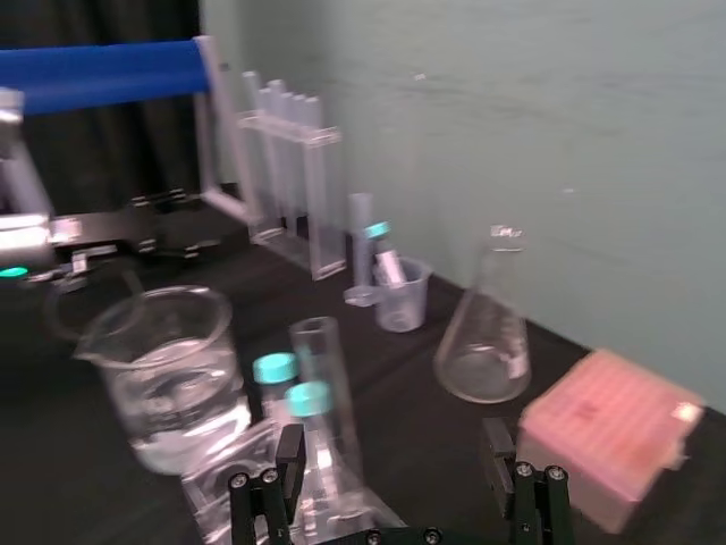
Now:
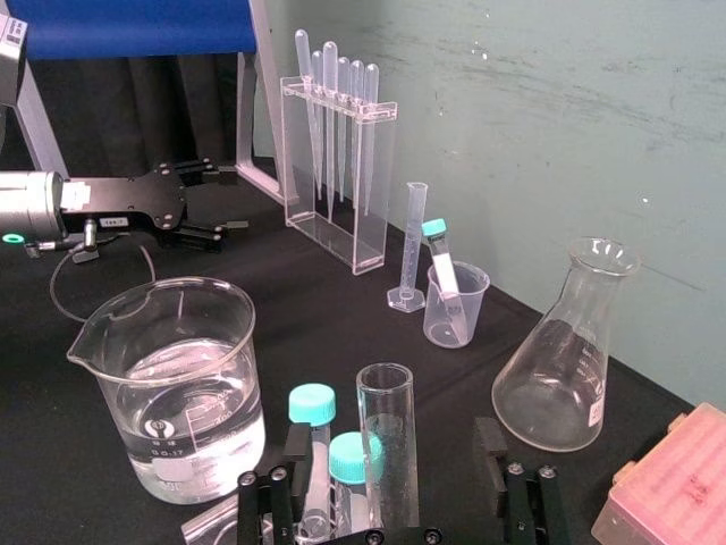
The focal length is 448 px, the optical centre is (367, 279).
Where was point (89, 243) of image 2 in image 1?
[84, 269]
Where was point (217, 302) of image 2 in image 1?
[196, 306]
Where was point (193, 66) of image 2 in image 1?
[155, 105]
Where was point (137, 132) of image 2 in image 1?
[106, 170]
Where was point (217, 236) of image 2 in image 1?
[192, 254]
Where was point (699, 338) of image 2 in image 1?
[627, 307]
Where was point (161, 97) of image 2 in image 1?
[127, 135]
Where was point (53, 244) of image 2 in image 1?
[50, 274]
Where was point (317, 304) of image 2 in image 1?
[286, 308]
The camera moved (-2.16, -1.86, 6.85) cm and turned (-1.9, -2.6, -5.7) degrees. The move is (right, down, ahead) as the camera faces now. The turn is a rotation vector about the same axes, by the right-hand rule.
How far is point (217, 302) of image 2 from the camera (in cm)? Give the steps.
In image 1: (196, 306)
Lens distortion: small
Corrected for the turn = (196, 306) rotated by (1.9, 2.6, 5.7) degrees = (218, 275)
Shift in y = 275 - 302 = -27 px
Pixels from centre = 275 - 279 = -4 px
Depth = (focal length × move down - pixels from centre × move ahead) / shift = (448 × (-1.86) - (-4) × 6.85) / (-27) = (-833.28 - (-27.4)) / (-27) = -805.88 / (-27) = 29.8 cm
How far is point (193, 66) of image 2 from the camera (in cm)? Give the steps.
In image 1: (155, 105)
Lens distortion: small
Corrected for the turn = (155, 105) rotated by (1.9, 2.6, 5.7) degrees = (195, 72)
Shift in y = 72 - 66 = 6 px, too small to triangulate
Depth by eye ≈ 83.2 cm
